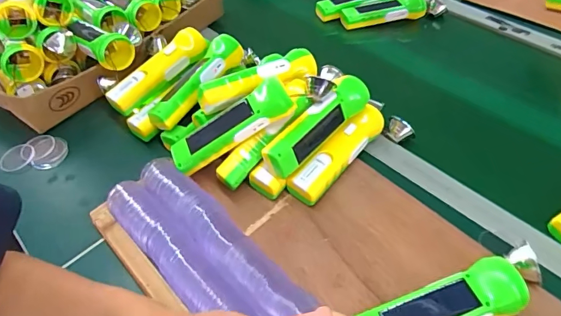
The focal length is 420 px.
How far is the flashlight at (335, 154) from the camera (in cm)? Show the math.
Edges: (294, 197), (380, 111)
True size ≈ 15.7 cm
Size in pixels = √((380 - 294)² + (197 - 111)²) = 122 px
Distance from the camera = focal length × true size / size in pixels = 420 × 15.7 / 122 = 54.0 cm
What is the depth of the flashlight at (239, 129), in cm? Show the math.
Edges: (173, 160), (288, 93)
True size ≈ 16.5 cm
Size in pixels = √((288 - 173)² + (160 - 93)²) = 133 px
Distance from the camera = focal length × true size / size in pixels = 420 × 16.5 / 133 = 52.1 cm
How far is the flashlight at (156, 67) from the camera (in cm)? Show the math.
Edges: (113, 108), (201, 34)
True size ≈ 16.9 cm
Size in pixels = √((201 - 113)² + (108 - 34)²) = 115 px
Distance from the camera = focal length × true size / size in pixels = 420 × 16.9 / 115 = 61.7 cm
